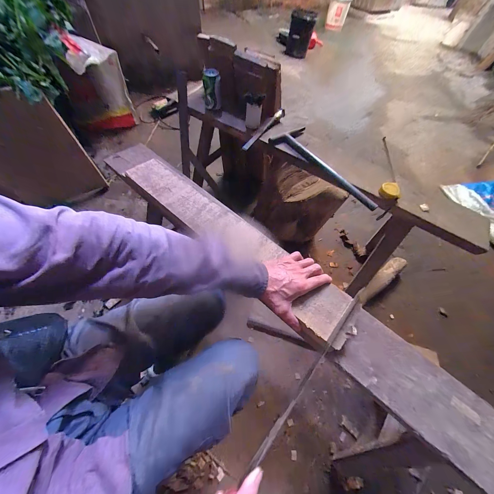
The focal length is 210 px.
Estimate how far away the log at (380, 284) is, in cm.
97.0
